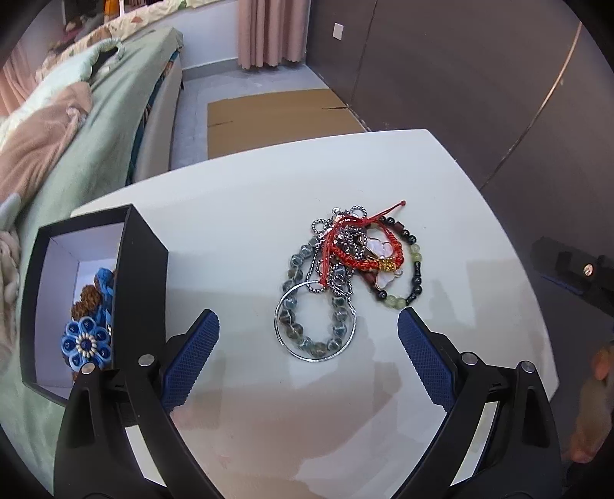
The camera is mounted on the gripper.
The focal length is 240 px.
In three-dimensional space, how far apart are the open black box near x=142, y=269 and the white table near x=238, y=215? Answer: 8.5cm.
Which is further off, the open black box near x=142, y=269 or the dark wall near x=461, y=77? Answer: The dark wall.
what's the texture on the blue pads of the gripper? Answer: fine raised ridges
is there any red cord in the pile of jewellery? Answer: yes, a red cord bracelet
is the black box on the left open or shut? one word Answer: open
